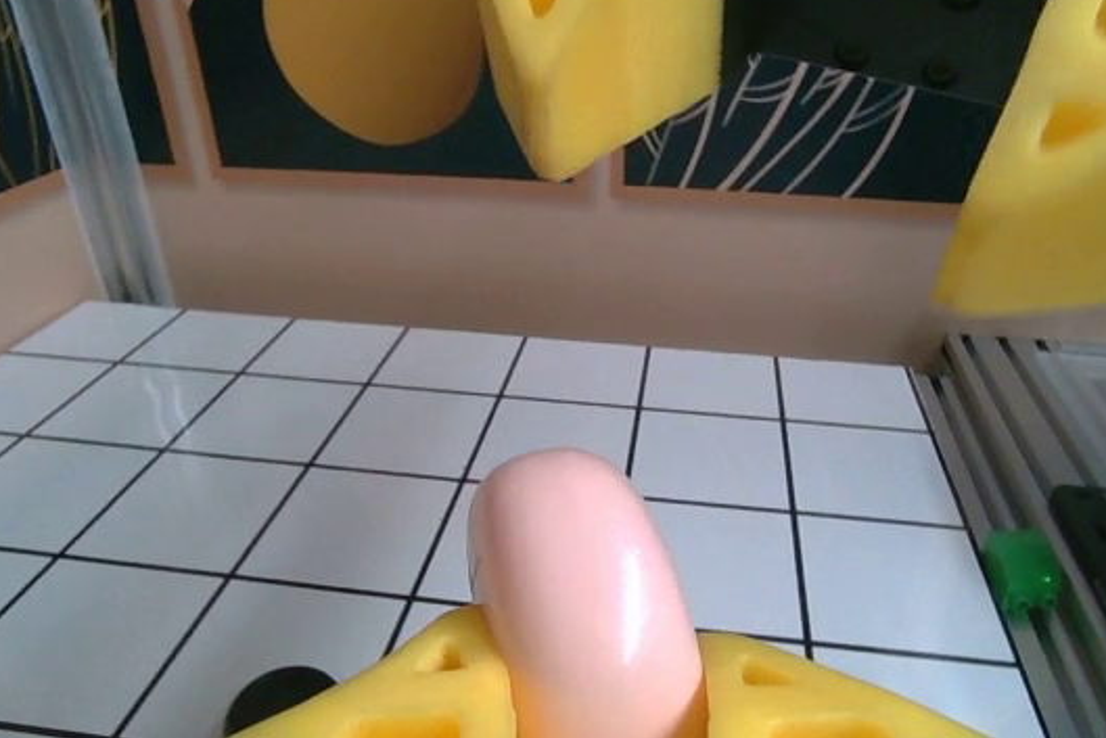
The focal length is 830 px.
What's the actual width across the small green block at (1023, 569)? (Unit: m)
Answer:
It measures about 0.039 metres.
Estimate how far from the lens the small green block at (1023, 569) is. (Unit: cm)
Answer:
Depth: 43.7 centimetres.
